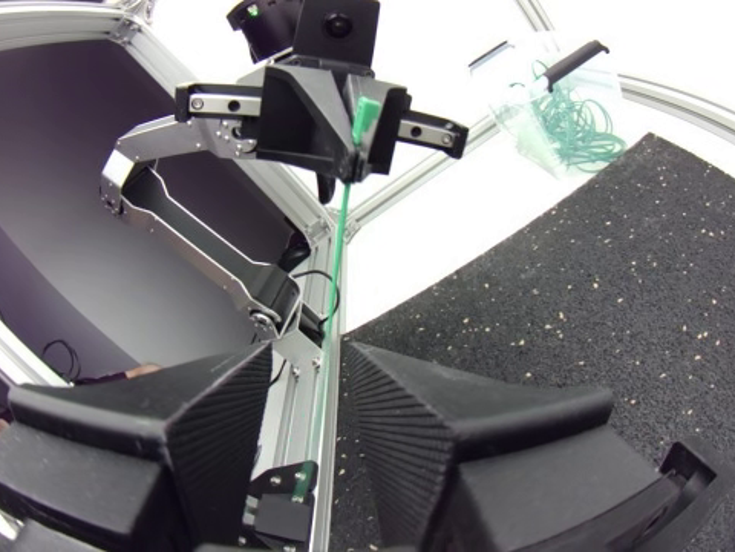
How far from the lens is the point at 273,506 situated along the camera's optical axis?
274 millimetres

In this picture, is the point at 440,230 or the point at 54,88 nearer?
the point at 440,230

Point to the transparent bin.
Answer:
(559, 106)

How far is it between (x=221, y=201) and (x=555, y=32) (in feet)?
8.157

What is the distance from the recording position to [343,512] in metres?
0.305

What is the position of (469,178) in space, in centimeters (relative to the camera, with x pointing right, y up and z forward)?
(20.7, 18.9, 65.5)

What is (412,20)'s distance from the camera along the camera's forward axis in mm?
596

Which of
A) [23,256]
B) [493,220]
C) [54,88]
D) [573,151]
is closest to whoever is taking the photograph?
[573,151]

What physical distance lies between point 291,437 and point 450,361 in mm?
220

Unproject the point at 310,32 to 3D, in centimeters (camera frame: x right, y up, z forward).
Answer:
(-2.7, 13.4, 15.7)

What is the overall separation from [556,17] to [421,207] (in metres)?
0.553

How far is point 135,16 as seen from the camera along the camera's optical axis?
0.470 meters

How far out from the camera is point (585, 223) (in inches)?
14.46

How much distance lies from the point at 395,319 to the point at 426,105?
0.500 metres

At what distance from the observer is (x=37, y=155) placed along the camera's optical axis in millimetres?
971

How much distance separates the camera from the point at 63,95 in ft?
3.873

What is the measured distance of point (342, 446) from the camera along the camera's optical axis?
37.8 cm

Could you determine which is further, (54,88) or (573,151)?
(54,88)
